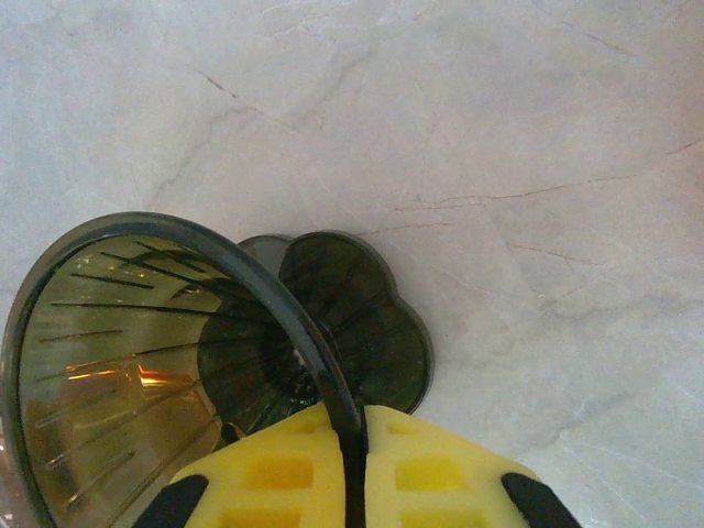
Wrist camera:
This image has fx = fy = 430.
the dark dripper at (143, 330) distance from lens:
13.7 centimetres
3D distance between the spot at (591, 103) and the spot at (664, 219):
4.0 centimetres
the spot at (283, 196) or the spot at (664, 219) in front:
the spot at (664, 219)
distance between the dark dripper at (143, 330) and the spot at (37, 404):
3.3 centimetres
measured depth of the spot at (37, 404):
12.2 centimetres
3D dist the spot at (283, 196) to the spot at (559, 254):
10.1 centimetres
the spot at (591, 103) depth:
12.8 centimetres
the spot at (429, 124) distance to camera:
14.6 centimetres
